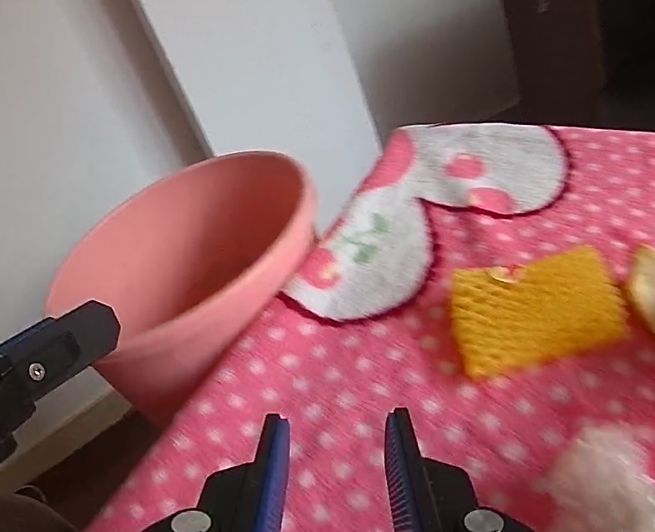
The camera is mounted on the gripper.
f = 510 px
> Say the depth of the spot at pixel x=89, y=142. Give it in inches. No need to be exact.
30in
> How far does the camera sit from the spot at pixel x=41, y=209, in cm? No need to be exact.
77cm
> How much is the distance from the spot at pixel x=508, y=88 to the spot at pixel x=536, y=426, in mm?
1332mm
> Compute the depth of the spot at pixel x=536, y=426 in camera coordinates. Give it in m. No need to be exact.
0.19m
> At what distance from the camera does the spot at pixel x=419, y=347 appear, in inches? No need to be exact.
10in
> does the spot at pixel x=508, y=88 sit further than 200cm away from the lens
no
